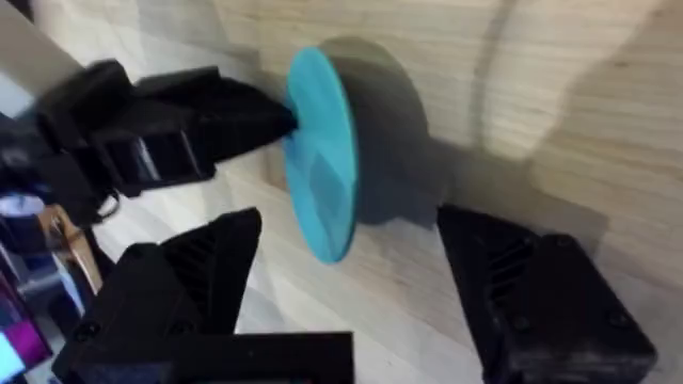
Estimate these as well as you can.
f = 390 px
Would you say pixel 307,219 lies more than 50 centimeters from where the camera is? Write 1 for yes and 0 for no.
0

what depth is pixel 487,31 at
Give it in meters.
I'd say 0.16 meters.

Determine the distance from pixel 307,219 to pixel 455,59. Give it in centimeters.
approx 12 centimeters

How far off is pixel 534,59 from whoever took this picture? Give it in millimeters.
About 150 millimeters from the camera.

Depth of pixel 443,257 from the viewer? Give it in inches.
Pixel 443,257 sits about 9 inches away.

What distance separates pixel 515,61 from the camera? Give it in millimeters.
Roughly 155 millimeters from the viewpoint.

